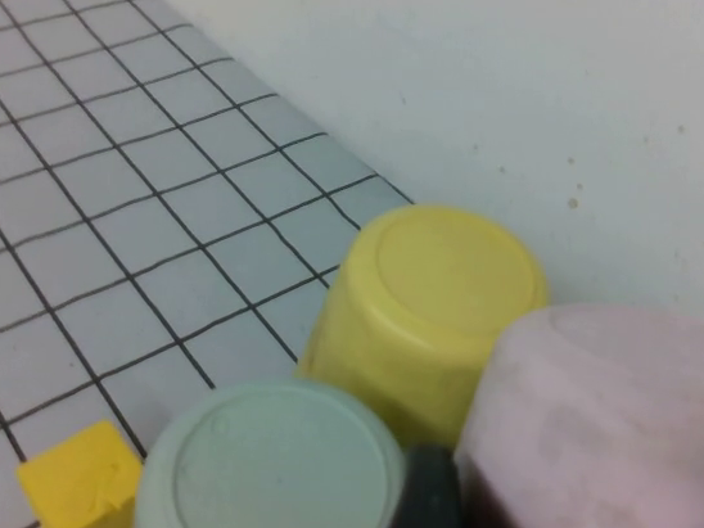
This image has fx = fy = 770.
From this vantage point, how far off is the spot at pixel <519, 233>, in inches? Around 15.7 in.
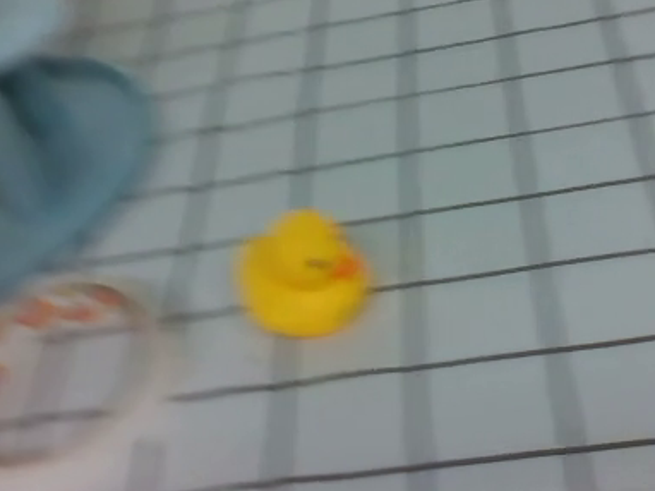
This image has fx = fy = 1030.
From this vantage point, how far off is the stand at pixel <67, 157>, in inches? Around 20.3 in.
